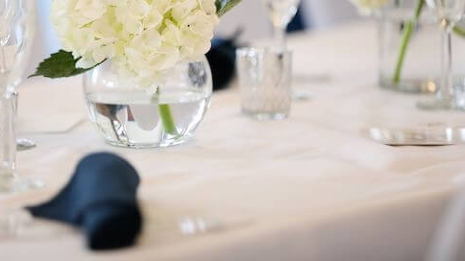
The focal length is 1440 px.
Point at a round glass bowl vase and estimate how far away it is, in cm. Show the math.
Position in the image: (148, 105)
Opposite edges: (88, 110), (209, 100)
Size in pixels = √((209 - 88)² + (110 - 100)²) = 121 px
Real size ≈ 11.4 cm
Distance from the camera = focal length × real size / size in pixels = 1440 × 11.4 / 121 = 135.7 cm
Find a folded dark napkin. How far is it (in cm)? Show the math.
Position in the image: (98, 201)
Opposite edges: (28, 206), (137, 204)
Size in pixels = √((137 - 28)² + (206 - 204)²) = 109 px
Real size ≈ 8.2 cm
Distance from the camera = focal length × real size / size in pixels = 1440 × 8.2 / 109 = 108.3 cm
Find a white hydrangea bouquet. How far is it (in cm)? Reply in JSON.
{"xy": [140, 7], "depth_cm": 128.1}
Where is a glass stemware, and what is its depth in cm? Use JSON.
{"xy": [2, 43], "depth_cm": 117.4}
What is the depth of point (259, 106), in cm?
152.0
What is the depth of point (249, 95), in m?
1.522
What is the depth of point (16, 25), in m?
1.175
